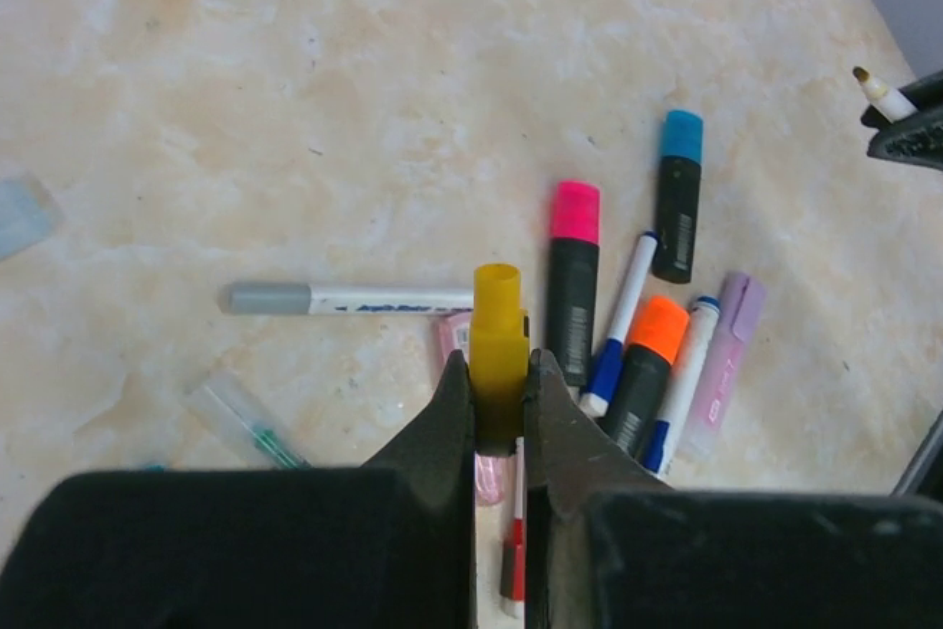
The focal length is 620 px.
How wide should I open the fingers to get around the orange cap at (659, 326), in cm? 3
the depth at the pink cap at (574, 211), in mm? 320
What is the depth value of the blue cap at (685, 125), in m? 0.37
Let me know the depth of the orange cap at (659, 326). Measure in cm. 33
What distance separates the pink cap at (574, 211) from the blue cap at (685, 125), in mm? 107
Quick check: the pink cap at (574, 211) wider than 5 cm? no
